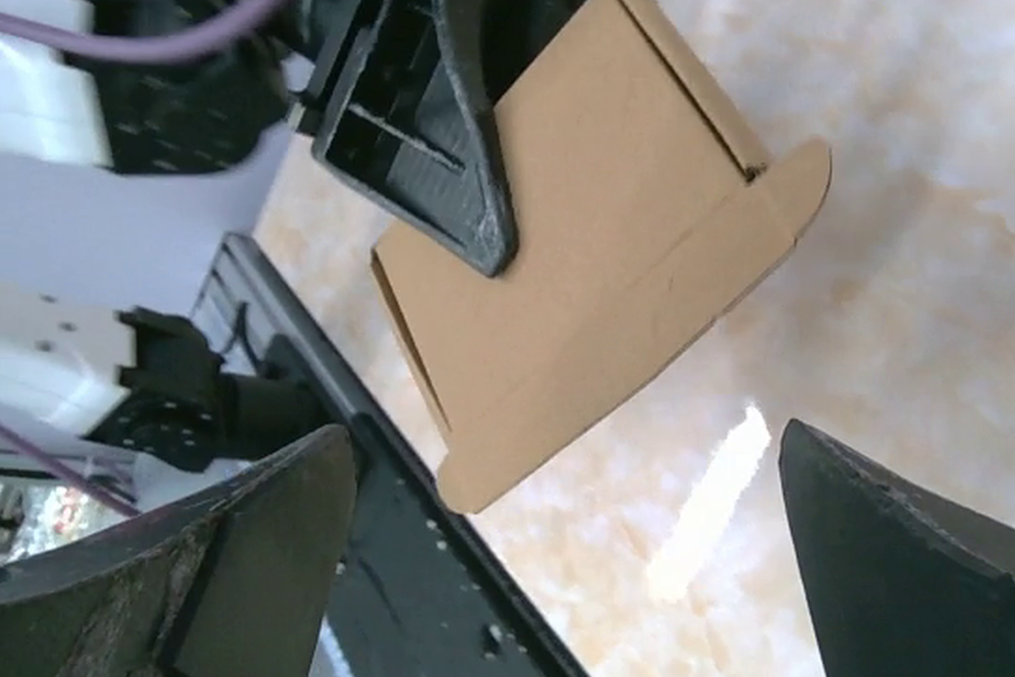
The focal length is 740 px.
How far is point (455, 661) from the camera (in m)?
0.40
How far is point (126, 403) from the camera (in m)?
0.43
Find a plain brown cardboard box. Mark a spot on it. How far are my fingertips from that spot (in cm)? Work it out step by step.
Where the fingertips would meet: pixel (568, 440), depth ≈ 14.9 cm
Plain brown cardboard box: pixel (655, 212), depth ≈ 19.6 cm
Ahead = object depth − fingertip depth = 19.6 − 14.9 = 4.7 cm
Right of the fingertips ≈ 2.2 cm
Down from the fingertips ≈ -5.5 cm
Straight-line distance = √(ahead² + right² + down²) = √(4.7² + 2.2² + (-5.5)²) = 7.6 cm
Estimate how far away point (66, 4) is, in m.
0.29
